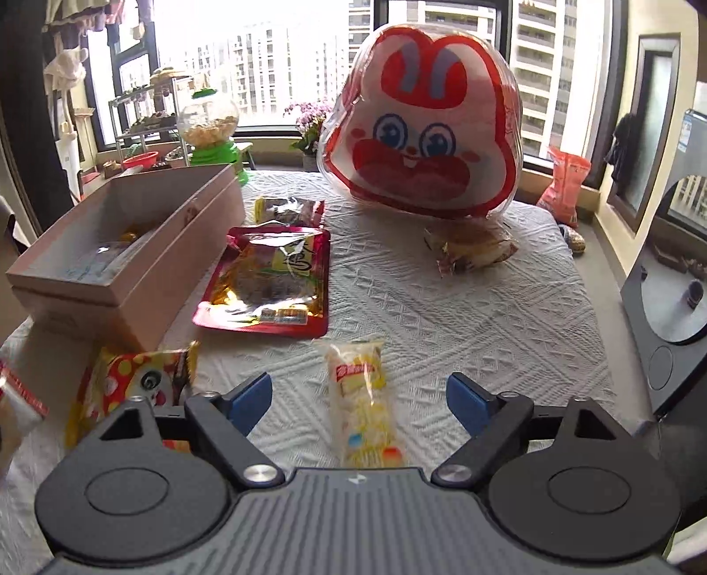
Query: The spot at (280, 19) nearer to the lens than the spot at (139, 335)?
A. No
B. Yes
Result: A.
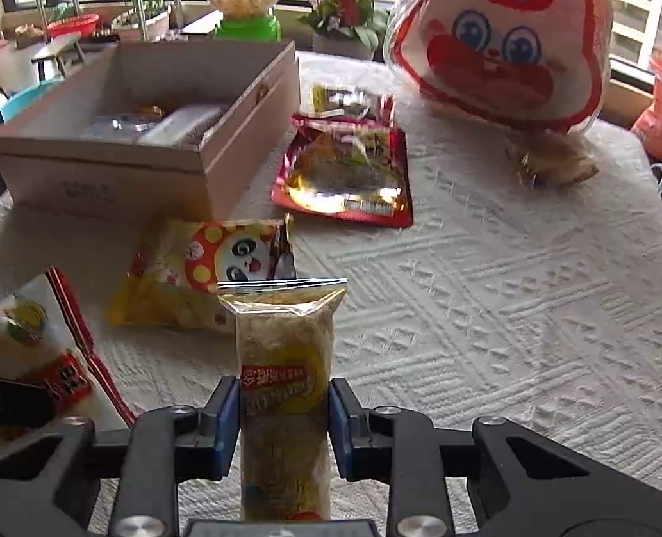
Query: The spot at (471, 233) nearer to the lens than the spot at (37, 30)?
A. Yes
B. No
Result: A.
